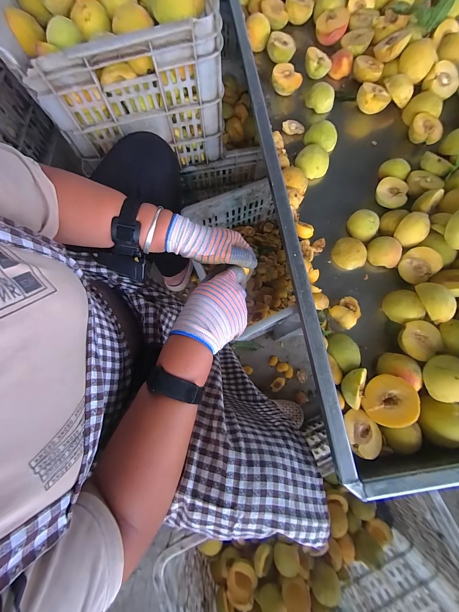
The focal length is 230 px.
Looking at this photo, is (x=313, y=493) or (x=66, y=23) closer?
(x=313, y=493)

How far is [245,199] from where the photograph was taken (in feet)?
2.103

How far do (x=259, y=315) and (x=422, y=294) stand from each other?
0.306m

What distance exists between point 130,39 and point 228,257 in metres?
0.353

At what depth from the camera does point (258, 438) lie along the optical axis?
0.992 ft

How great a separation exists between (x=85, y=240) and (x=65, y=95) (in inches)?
11.05

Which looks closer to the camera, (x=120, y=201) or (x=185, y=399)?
(x=185, y=399)

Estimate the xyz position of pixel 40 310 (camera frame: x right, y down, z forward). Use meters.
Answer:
(-0.149, 0.003, 0.184)

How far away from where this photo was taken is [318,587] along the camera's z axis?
508mm

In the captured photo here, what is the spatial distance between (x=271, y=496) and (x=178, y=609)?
39.6cm

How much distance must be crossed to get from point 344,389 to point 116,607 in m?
0.905

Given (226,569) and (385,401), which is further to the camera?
(226,569)

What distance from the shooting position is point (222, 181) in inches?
28.92

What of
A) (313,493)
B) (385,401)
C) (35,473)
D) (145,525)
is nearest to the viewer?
(35,473)

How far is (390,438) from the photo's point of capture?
32.3cm

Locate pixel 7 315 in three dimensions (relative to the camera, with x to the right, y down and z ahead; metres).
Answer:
(-0.157, 0.007, 0.165)

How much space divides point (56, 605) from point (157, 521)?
0.300ft

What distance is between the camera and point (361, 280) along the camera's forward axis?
1.341 feet

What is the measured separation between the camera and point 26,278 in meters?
0.181

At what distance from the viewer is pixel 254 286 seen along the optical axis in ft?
2.009

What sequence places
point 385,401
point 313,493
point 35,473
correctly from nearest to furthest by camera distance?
point 35,473, point 313,493, point 385,401

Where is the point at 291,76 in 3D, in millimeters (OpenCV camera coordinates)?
(130, -482, 490)

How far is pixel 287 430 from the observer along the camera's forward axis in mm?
345
